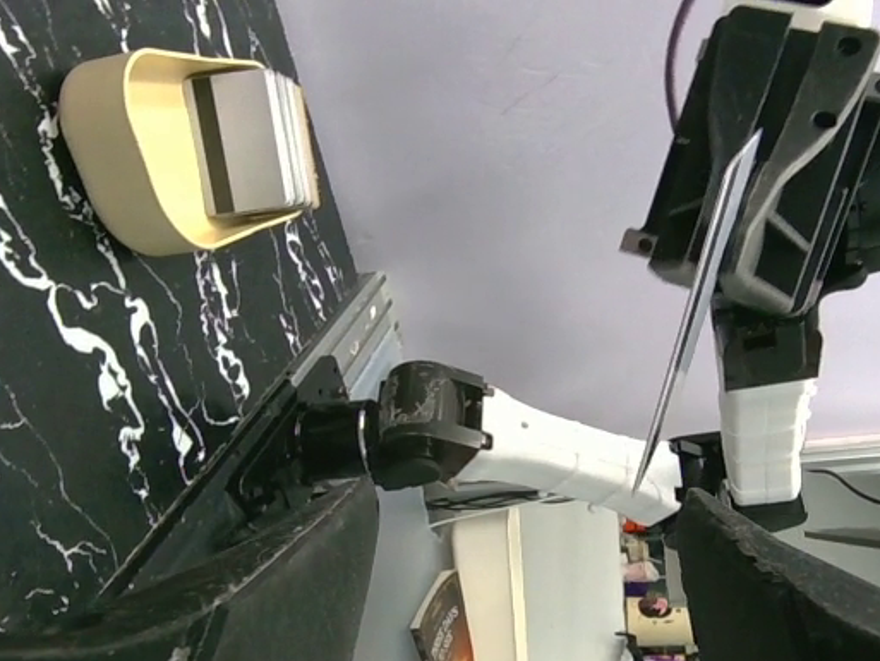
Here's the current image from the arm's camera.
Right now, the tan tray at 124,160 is 300 mm from the gripper tips.
